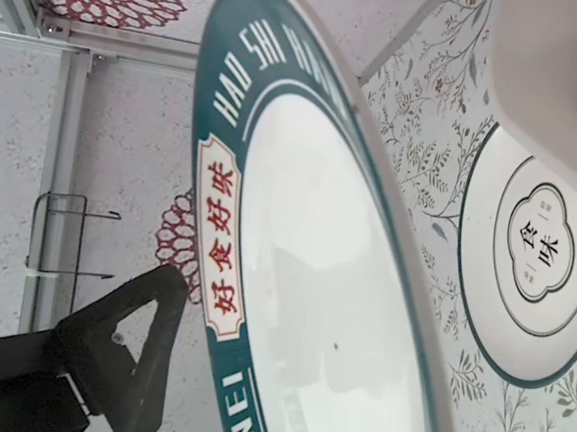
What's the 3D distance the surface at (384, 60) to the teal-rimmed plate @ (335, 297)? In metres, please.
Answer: 0.635m
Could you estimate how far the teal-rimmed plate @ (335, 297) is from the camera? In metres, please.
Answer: 0.171m
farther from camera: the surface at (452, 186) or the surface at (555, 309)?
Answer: The surface at (452, 186)
